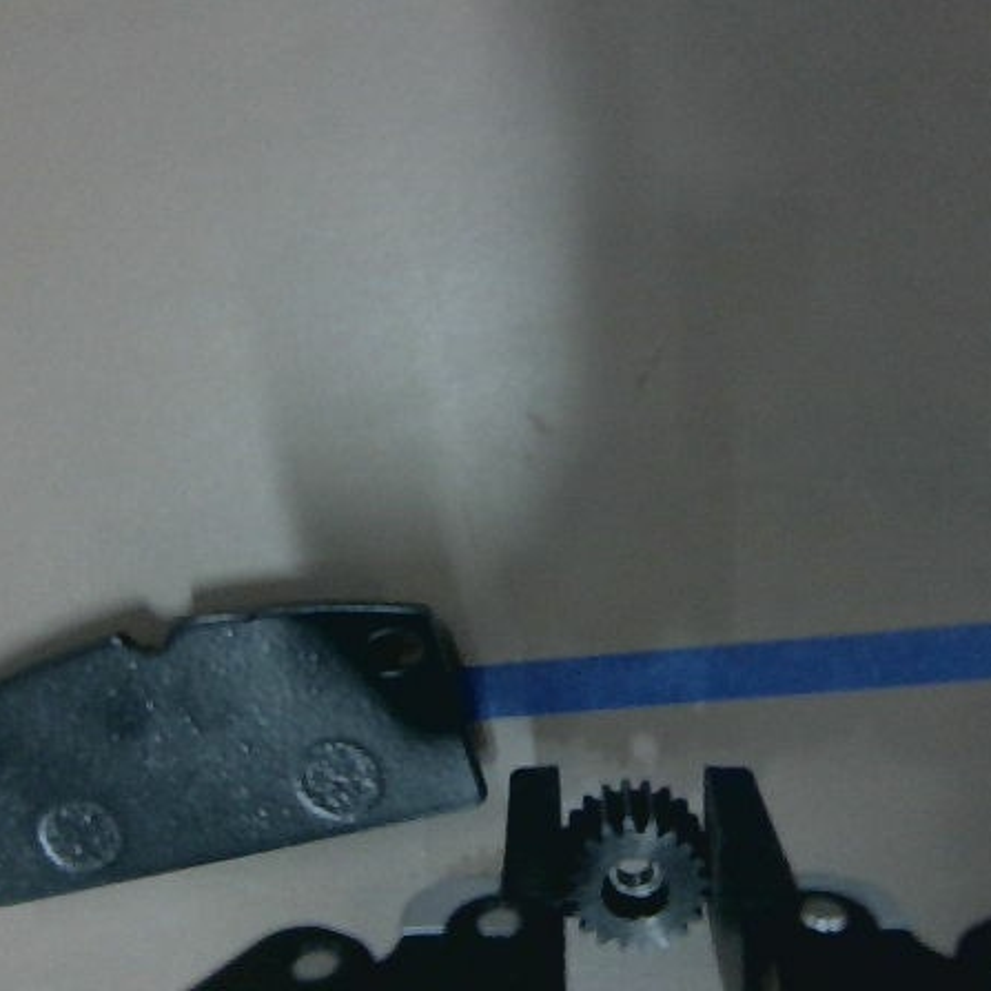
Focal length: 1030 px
[request] How wide does the hand have to open to take the bearing gear? Report lengths in inches. Tell me briefly.
[reply] Approximately 0.7 inches.
